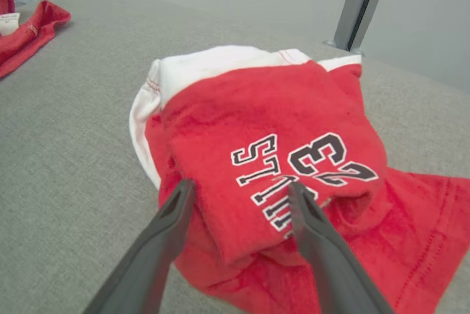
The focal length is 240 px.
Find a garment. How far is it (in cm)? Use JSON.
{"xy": [275, 108], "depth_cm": 12.4}
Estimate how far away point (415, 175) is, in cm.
15.6
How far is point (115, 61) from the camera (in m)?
0.247
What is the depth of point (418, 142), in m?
0.189
